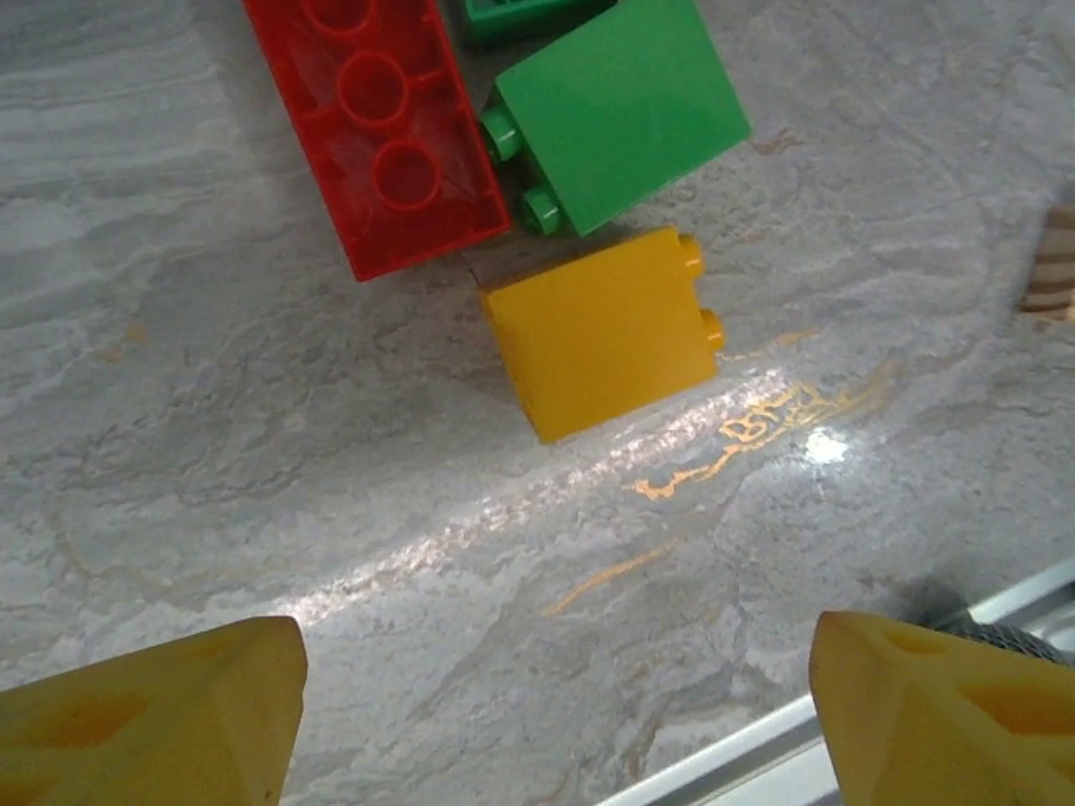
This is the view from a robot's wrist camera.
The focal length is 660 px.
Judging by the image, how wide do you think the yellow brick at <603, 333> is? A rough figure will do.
Around 40 mm.
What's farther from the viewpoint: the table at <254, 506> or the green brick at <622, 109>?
The table.
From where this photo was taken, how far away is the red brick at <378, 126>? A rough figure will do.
Around 120 mm.
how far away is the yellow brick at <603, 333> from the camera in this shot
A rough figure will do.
Around 127 mm.
